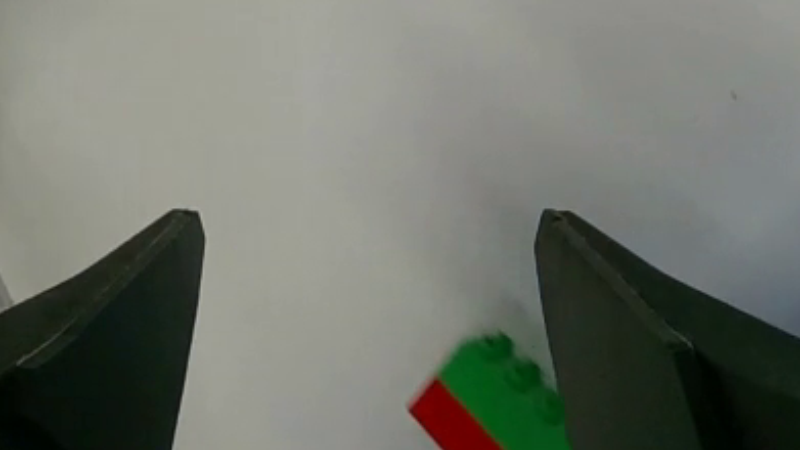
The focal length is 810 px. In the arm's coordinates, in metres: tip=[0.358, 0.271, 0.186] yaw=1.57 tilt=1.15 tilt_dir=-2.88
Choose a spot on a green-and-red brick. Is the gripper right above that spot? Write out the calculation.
Green-and-red brick: at (487, 410)
Going straight down, the gripper lands at: (629, 262)
Offset right in the image ≈ -0.050 m
Offset up in the image ≈ -0.054 m
Image right, in the arm's axes = (cos(yaw), sin(yaw)) = (cos(1.57), sin(1.57)) = (0.001, 1.000)
Image up, in the arm's axes = (-sin(yaw), cos(yaw)) = (-1.000, 0.001)
Move = offset right × image right + offset up × image up = -0.050 × (0.001, 1.000) + (-0.054) × (-1.000, 0.001) = (0.054, -0.050) m
New position = tip + move = (0.358, 0.271) + (0.054, -0.050) = (0.412, 0.221) m
Distance to move = √(0.054² + (-0.050)²) = 0.074 m
Lined up (within 0.02 m)? 0.074 ≥ 0.02, so no
